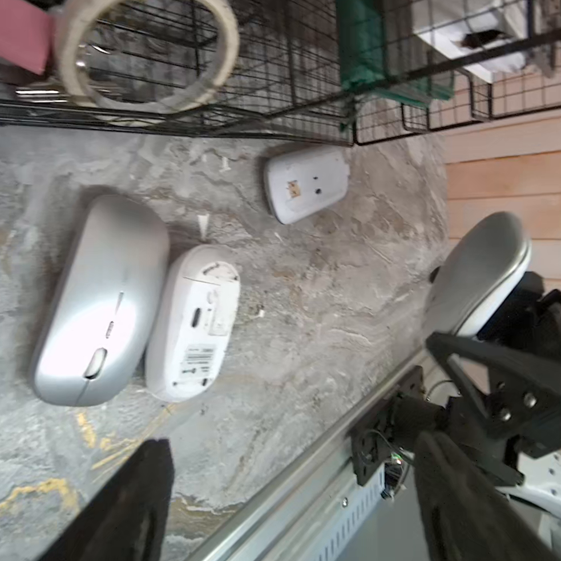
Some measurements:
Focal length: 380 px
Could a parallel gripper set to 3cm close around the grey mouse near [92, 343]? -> nope
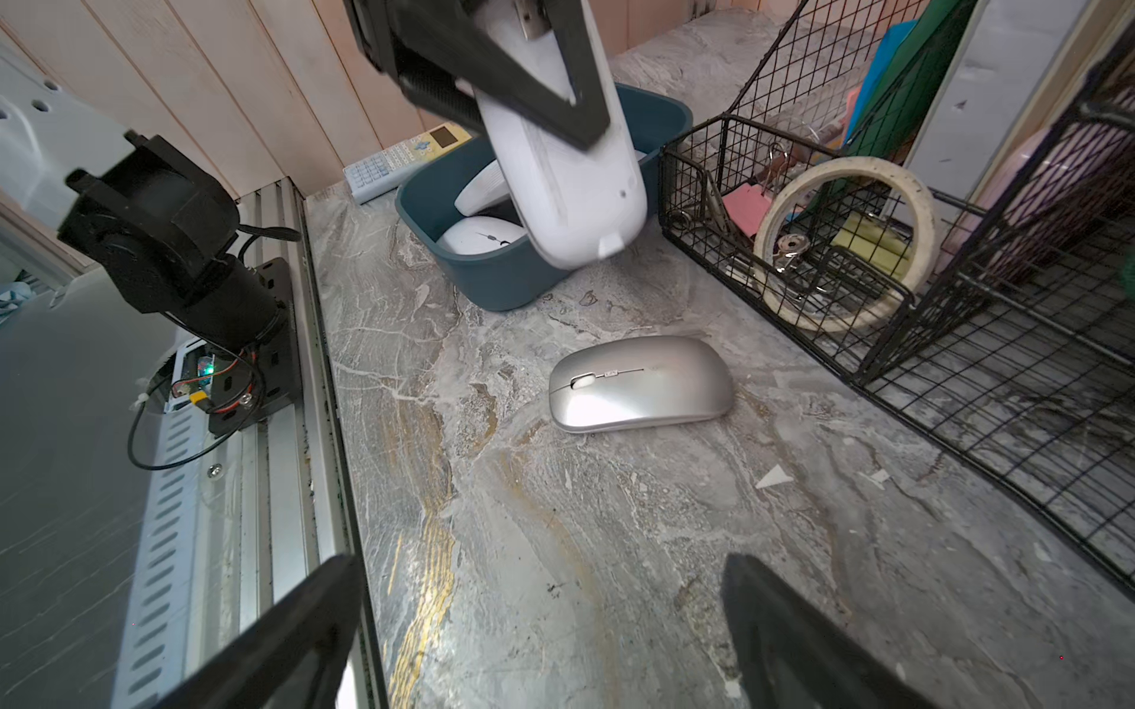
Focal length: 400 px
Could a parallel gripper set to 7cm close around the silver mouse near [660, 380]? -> yep
